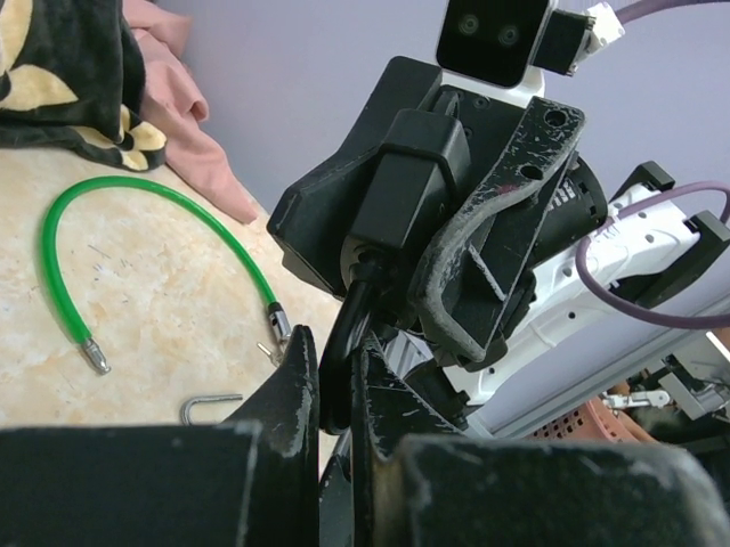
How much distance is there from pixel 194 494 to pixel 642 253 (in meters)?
0.43

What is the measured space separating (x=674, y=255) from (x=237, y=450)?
468 millimetres

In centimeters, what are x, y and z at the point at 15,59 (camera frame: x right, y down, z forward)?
(-31.2, -19.1, 41.9)

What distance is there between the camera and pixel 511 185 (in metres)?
0.16

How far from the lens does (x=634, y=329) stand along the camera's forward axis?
0.84 meters

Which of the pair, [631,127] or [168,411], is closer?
[168,411]

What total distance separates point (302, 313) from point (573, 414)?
0.55m

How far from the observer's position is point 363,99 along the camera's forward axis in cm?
81.6

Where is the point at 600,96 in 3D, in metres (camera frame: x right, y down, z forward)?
(0.350, -0.264, 0.749)

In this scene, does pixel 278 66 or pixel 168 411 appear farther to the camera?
pixel 278 66

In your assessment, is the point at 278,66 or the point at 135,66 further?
the point at 278,66

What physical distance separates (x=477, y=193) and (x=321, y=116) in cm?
74.3

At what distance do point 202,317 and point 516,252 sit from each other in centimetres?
43.7

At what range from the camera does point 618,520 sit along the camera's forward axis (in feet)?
0.12

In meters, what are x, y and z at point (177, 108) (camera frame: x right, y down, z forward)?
(-0.260, -0.228, 0.667)

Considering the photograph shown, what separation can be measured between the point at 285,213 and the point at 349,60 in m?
0.76

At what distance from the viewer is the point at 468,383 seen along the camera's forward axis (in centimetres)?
54.4

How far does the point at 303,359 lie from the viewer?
0.392 feet

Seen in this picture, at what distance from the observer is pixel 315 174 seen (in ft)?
0.43

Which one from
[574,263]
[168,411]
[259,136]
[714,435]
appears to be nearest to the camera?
[574,263]

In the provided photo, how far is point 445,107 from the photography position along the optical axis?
0.654ft

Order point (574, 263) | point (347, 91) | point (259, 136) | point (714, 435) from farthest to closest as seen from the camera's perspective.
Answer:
point (714, 435) → point (259, 136) → point (347, 91) → point (574, 263)

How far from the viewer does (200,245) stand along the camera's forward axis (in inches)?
24.52
